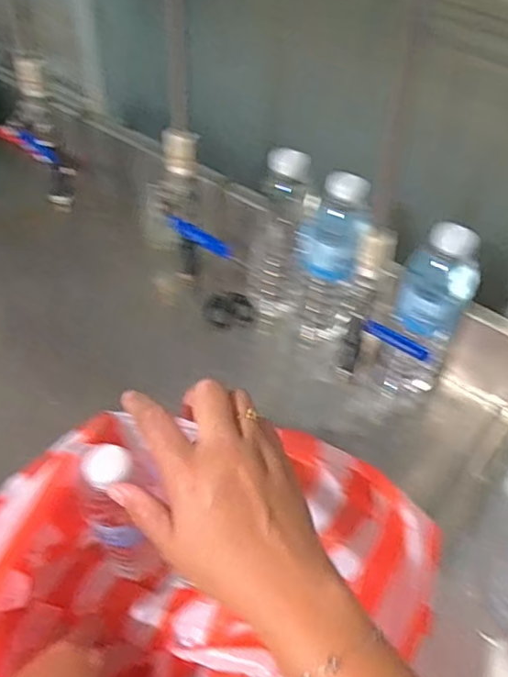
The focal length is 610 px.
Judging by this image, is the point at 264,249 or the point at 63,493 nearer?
the point at 63,493

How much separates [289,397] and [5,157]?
0.726m

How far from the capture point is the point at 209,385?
0.349m

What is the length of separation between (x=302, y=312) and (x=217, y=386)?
1.240 feet

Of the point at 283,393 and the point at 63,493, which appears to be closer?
the point at 63,493

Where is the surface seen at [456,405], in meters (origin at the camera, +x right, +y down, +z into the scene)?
(0.222, 0.073, 0.675)

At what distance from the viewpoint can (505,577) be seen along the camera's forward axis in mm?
596

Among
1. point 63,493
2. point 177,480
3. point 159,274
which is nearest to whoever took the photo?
point 177,480

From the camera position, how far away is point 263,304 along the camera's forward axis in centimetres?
75.5

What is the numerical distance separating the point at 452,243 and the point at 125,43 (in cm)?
61.7

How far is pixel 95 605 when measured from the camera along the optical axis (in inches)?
19.92

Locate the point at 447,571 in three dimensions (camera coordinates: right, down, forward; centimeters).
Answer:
(18.7, 22.6, 59.0)

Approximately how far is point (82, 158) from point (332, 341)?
0.483m

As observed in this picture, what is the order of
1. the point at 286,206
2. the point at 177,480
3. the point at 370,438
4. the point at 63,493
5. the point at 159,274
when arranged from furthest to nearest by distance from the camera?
the point at 159,274 → the point at 370,438 → the point at 286,206 → the point at 63,493 → the point at 177,480

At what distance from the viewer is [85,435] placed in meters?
0.481

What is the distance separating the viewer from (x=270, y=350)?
2.514ft

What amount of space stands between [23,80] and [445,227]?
0.543 m

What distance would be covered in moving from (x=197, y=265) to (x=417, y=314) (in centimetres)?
31.0

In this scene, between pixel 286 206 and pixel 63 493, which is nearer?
pixel 63 493

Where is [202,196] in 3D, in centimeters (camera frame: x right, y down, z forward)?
(-6.4, -17.4, 75.5)

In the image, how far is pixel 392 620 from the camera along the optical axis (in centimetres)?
37.8

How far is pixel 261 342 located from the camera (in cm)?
77.3

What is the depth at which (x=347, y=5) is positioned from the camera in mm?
914
